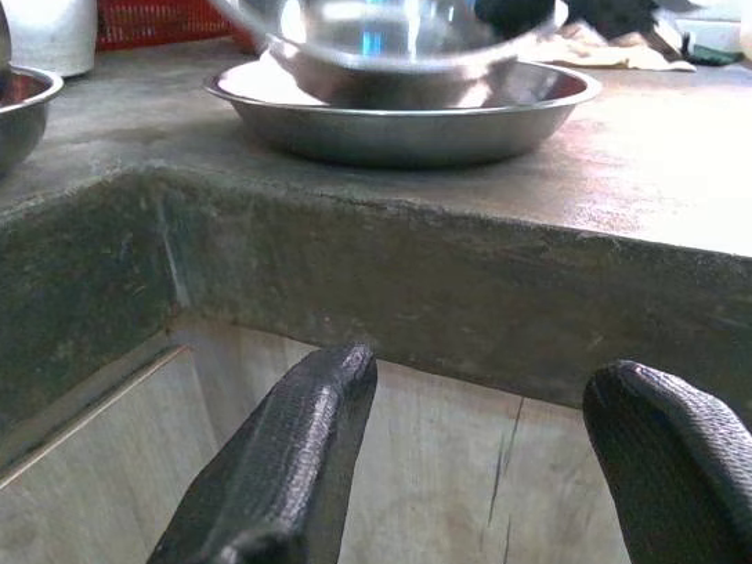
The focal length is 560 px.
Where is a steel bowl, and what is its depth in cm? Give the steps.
Position in the image: (480, 136)
Opposite edges: (239, 114), (568, 115)
Apparent span = sqrt((568 - 239)^2 + (115 - 114)^2) = 329 px
Actual span ≈ 14.3 cm
Depth = focal length * actual span / apparent span = 560 * 14.3 / 329 = 24.3 cm
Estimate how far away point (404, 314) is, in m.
0.23
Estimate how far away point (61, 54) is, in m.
0.38
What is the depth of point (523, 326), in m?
0.21
